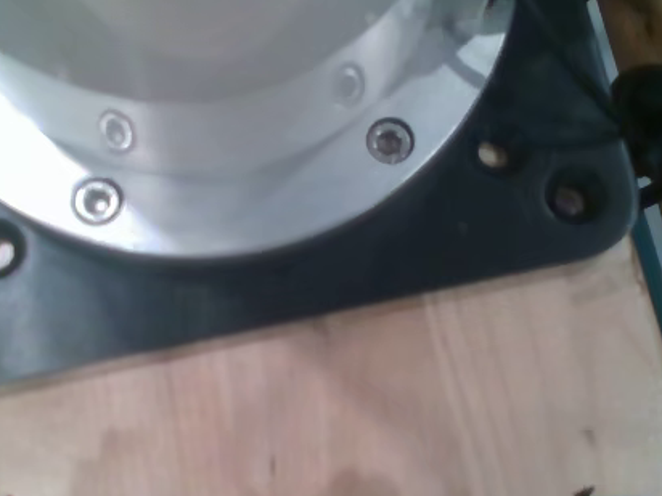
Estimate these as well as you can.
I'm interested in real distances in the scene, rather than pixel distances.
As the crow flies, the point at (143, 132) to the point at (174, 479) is 6.4 centimetres.
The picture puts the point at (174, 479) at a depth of 17.9 centimetres.
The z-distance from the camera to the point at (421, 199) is 18.5 centimetres.
